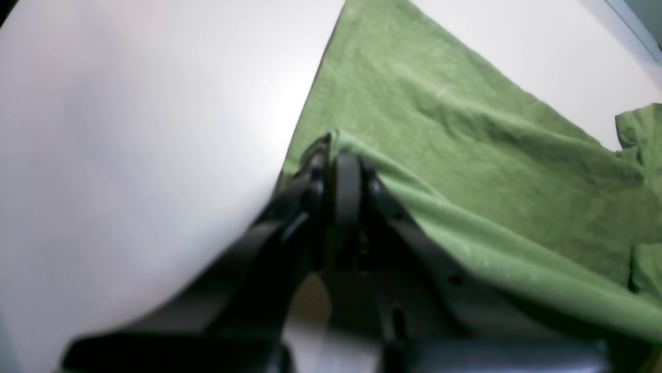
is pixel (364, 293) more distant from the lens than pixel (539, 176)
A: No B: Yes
A
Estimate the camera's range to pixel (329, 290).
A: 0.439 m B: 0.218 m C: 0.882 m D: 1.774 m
B
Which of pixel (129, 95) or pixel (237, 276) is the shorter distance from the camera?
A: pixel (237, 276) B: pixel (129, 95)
A
